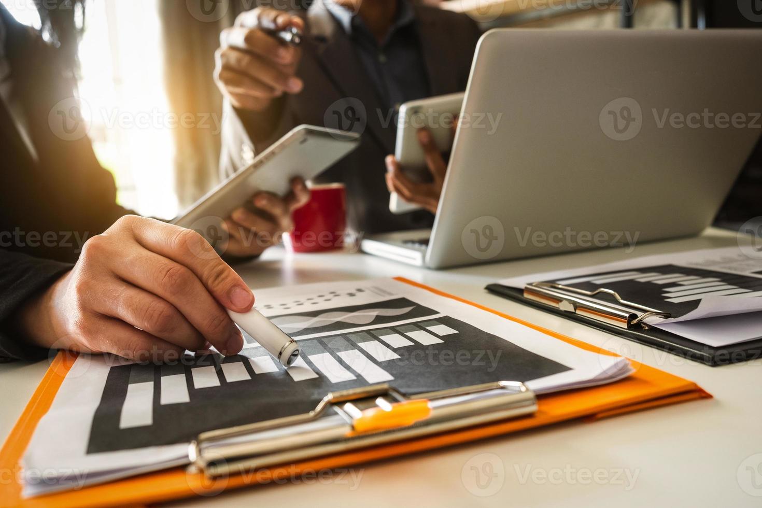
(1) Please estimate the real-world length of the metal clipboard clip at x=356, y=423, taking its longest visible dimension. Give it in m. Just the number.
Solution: 0.120
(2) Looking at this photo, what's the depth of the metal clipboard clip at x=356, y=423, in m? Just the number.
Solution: 0.267
